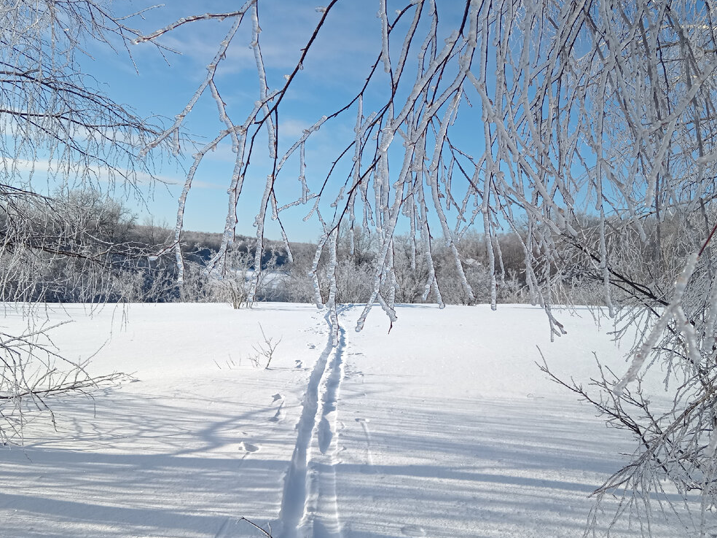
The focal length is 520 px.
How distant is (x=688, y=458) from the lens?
1.95 m

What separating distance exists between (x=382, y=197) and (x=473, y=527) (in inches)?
85.4

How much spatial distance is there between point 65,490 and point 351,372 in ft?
14.0

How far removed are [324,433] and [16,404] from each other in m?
2.20

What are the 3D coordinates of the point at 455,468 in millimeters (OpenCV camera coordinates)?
(658, 1359, 3527)

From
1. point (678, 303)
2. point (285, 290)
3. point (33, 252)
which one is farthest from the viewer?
point (285, 290)

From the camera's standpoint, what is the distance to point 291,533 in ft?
8.76

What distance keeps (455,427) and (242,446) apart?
1.81 metres

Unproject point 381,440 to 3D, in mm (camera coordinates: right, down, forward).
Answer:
(181, 1356, 4097)

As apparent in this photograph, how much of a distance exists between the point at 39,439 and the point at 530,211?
13.6 feet

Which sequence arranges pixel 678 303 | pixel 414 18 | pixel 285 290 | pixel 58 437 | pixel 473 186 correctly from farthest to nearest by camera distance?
pixel 285 290 → pixel 58 437 → pixel 473 186 → pixel 414 18 → pixel 678 303

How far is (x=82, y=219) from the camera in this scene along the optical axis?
11.2 ft

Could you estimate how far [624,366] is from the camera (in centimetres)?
699

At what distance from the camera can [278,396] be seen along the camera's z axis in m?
5.44

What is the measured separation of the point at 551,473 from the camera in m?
3.43

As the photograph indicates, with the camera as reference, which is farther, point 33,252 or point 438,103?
point 33,252

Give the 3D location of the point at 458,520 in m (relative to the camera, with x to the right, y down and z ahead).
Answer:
(0.55, 1.37, 2.82)

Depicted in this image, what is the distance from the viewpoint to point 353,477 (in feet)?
11.0

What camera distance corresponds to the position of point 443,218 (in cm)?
120

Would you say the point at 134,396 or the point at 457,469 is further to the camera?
the point at 134,396

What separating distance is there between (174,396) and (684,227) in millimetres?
4941

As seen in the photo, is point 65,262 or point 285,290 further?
point 285,290

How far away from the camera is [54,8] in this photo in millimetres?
2562
